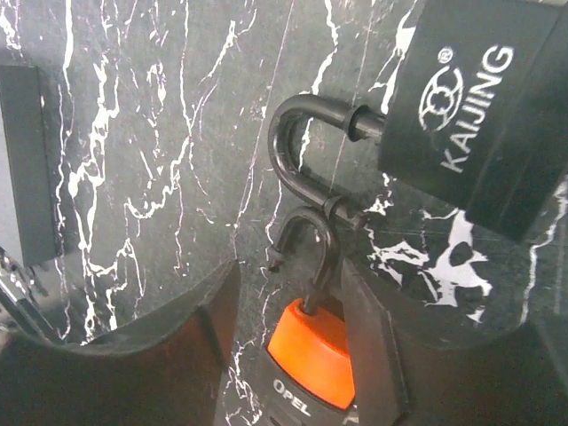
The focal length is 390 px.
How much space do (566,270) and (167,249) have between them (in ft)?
0.65

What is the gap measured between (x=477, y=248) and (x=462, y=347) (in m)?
0.09

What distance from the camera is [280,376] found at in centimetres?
16.4

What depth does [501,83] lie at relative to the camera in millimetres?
87

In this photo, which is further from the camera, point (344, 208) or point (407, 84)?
point (344, 208)

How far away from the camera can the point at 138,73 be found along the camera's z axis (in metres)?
0.21

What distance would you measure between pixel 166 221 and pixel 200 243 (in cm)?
2.9

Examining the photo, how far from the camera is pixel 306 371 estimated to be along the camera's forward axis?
0.512 feet

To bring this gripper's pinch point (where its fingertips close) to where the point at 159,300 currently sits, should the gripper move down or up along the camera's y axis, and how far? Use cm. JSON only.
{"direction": "down", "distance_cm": 3.7}

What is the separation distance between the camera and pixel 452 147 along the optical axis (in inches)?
3.92

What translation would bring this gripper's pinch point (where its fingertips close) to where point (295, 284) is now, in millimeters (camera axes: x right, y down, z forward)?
(3, 13, 30)

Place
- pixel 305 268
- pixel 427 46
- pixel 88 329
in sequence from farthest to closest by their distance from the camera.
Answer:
pixel 88 329 → pixel 305 268 → pixel 427 46

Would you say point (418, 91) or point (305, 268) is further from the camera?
point (305, 268)

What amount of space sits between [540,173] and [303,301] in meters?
0.10

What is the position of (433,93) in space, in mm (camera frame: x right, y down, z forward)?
(39, -31, 99)

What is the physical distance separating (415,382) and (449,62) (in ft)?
0.25

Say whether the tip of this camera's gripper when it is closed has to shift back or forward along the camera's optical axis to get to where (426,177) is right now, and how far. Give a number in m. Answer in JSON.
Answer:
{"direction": "back", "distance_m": 0.039}

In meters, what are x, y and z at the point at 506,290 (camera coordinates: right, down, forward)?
(0.073, 0.026, 0.124)

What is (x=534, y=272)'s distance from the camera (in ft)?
0.39

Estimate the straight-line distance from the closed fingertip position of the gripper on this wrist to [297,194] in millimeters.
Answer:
29

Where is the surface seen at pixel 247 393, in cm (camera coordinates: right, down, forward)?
(-2.1, 10.5, 22.2)

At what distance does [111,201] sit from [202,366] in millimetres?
199

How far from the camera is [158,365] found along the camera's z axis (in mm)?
63

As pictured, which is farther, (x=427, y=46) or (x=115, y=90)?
(x=115, y=90)

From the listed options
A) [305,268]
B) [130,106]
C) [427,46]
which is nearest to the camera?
[427,46]

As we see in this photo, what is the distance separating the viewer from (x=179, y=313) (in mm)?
91

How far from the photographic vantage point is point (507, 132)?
8.9cm
